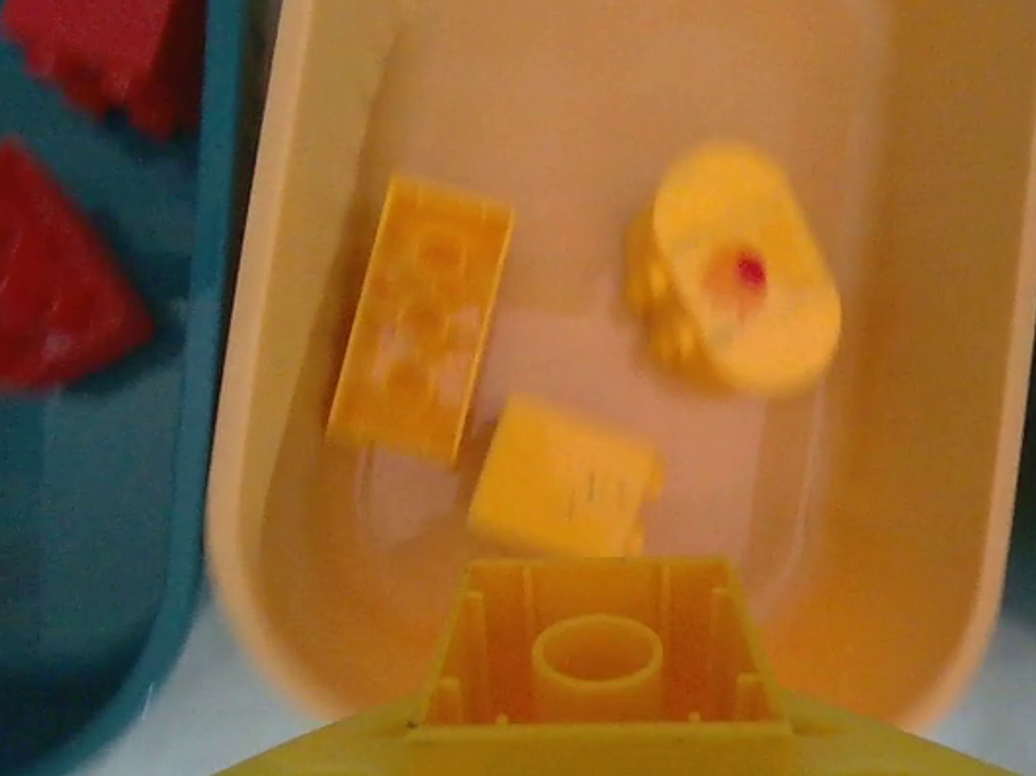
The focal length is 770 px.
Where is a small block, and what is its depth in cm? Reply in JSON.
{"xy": [561, 479], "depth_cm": 18.1}
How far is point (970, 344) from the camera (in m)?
0.180
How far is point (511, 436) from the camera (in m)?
0.180
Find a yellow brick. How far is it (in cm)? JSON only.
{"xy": [599, 655], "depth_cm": 8.9}
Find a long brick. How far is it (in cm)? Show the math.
Location: (419, 323)
Opposite edges: (391, 448), (455, 190)
Size in pixels = √((455 − 391)² + (448 − 190)²) = 266 px
Real size ≈ 6.6 cm
Distance from the camera = focal length × real size ÷ size in pixels = 770 × 6.6 ÷ 266 = 19.1 cm
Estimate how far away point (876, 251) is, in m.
0.220
